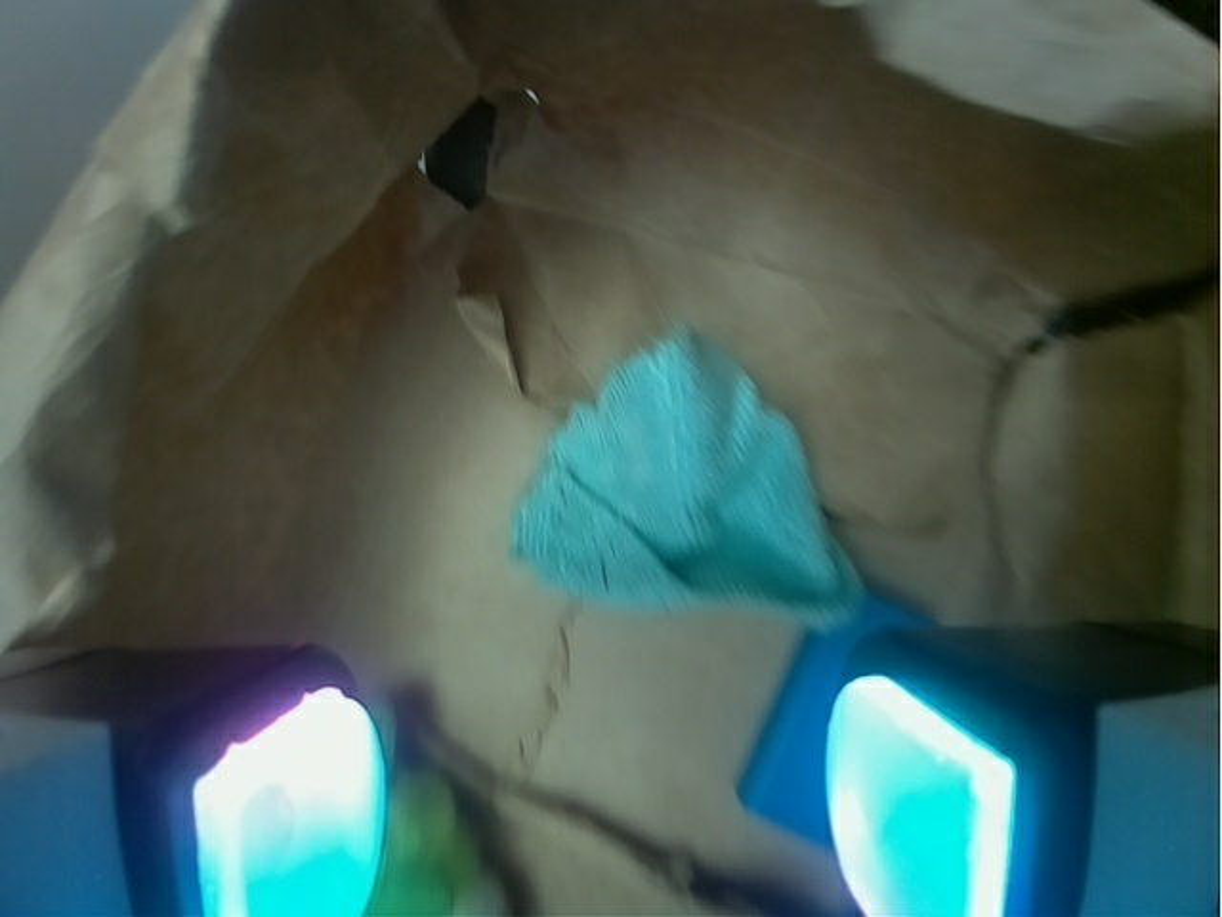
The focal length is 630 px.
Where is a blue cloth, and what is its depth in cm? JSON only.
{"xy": [673, 501], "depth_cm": 14.9}
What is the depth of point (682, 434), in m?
0.142
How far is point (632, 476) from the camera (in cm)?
15.6
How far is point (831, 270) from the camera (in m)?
0.170
